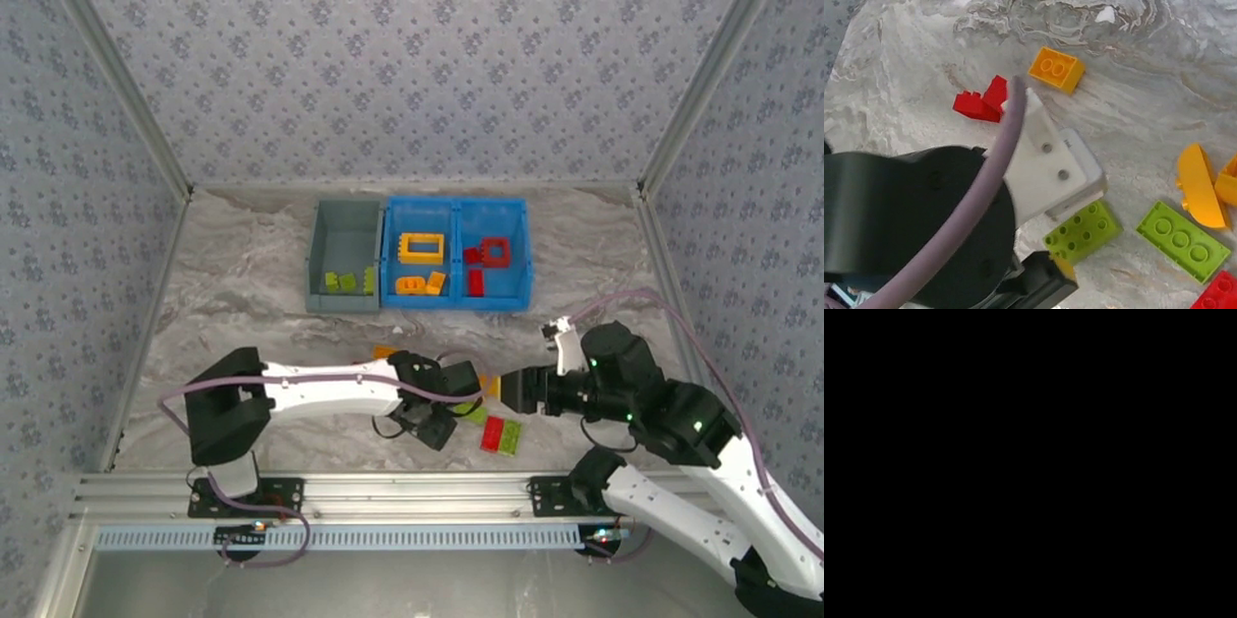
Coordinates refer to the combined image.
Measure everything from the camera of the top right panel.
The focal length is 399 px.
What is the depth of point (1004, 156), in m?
0.15
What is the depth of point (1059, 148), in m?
0.22
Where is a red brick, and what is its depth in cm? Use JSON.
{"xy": [1228, 299], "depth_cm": 26.4}
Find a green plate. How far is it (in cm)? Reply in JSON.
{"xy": [1184, 240], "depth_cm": 29.8}
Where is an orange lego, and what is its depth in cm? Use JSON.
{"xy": [1055, 69], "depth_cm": 38.8}
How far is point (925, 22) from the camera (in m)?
0.57
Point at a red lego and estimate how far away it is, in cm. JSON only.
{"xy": [982, 102], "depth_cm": 42.6}
